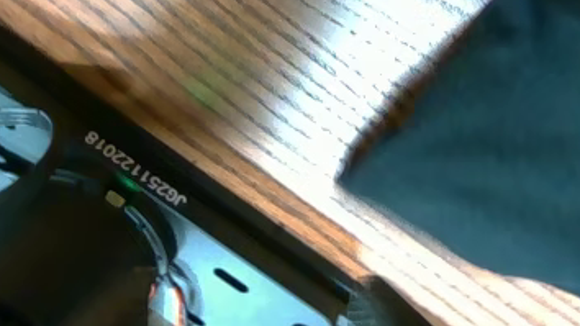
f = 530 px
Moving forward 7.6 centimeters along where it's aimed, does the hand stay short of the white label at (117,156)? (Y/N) Y
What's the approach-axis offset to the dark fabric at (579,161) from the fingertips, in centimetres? The dark fabric at (579,161) lies ahead of the gripper tips, along the gripper axis, by 6.7 centimeters.
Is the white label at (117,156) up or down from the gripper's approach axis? In the end effector's frame, the vertical direction toward the white label at (117,156) is down.
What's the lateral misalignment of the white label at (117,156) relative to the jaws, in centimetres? Seen from the wrist camera, the white label at (117,156) is offset from the fingertips by 5.3 centimeters to the left.
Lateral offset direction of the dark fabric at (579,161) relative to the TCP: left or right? With the gripper as reference, the dark fabric at (579,161) sits to the right.
